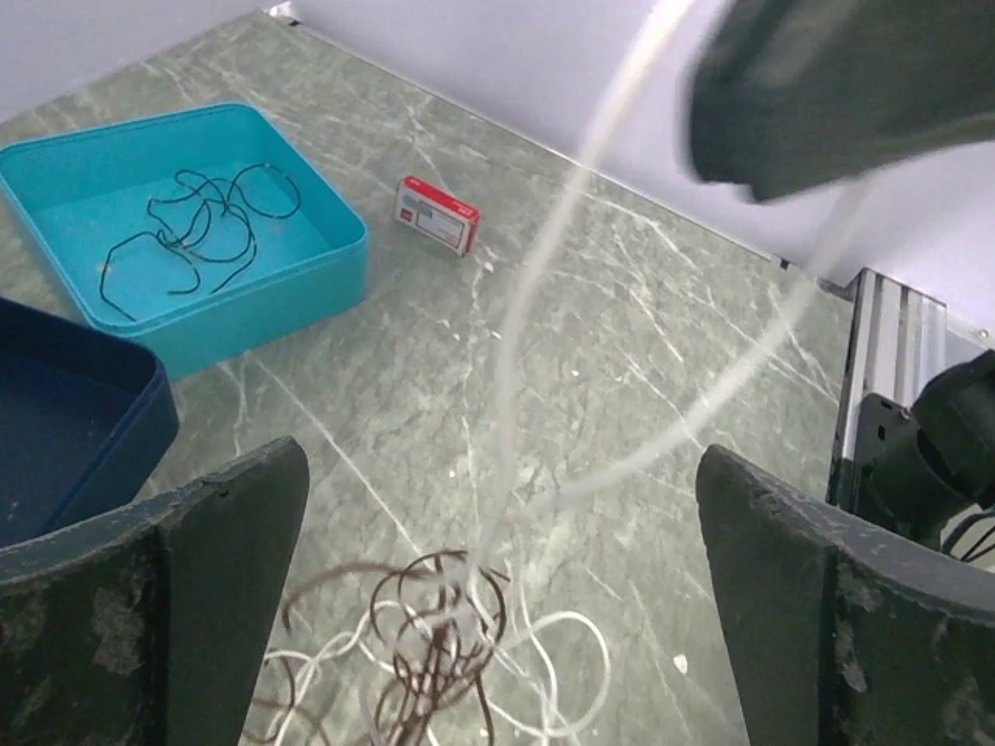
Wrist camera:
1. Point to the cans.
I don't see any cans in this image.
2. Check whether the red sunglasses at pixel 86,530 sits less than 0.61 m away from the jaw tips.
I'd need a view that shows the red sunglasses, and this one doesn't.
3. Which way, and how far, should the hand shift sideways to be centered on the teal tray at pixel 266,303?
left: 0.167 m
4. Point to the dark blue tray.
10,420
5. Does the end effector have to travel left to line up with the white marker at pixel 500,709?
This image doesn't seem to have a white marker in it.
